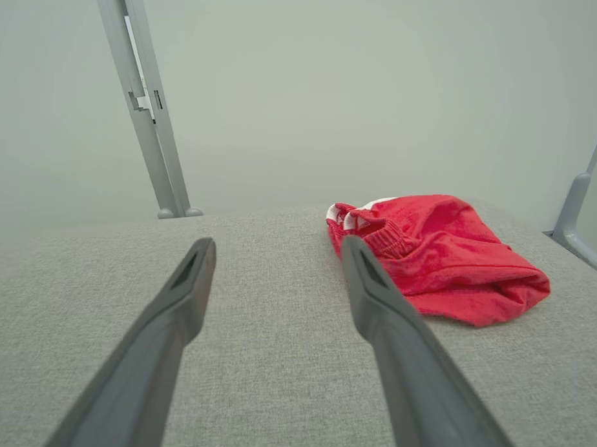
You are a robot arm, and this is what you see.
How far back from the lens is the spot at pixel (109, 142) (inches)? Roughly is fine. 25 in
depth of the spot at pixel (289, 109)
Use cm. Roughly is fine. 64 cm
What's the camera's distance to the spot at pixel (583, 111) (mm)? 706 mm
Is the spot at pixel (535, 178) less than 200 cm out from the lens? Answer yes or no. yes
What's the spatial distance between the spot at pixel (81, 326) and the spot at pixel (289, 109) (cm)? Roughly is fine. 53 cm
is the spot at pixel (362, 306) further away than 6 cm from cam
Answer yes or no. yes
